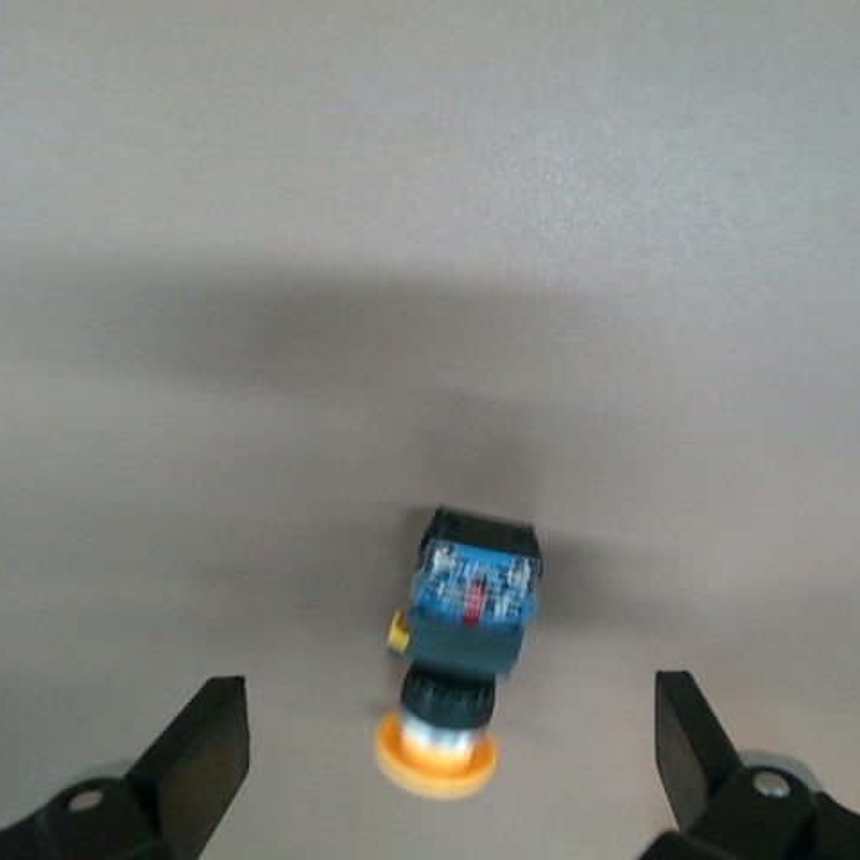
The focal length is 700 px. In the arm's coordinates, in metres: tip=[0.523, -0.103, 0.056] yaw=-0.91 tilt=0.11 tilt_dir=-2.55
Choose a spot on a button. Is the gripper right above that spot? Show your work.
Button: at (457, 660)
Going straight down, the gripper lands at: (456, 633)
Gap right in the image ≈ 0.000 m
Gap up in the image ≈ -0.008 m
Image right, in the arm's axes = (cos(yaw), sin(yaw)) = (cos(-0.91), sin(-0.91)) = (0.614, -0.790)
Image up, in the arm's axes = (-sin(yaw), cos(yaw)) = (0.790, 0.614)
Move = gap right × image right + gap up × image up = 0.000 × (0.614, -0.790) + (-0.008) × (0.790, 0.614) = (-0.006, -0.005) m
Target = tip + move = (0.523, -0.103) + (-0.006, -0.005) = (0.517, -0.108) m
Distance to move = √((-0.006)² + (-0.005)²) = 0.008 m
Lined up (within 0.02 m)? 0.008 < 0.02, so yes
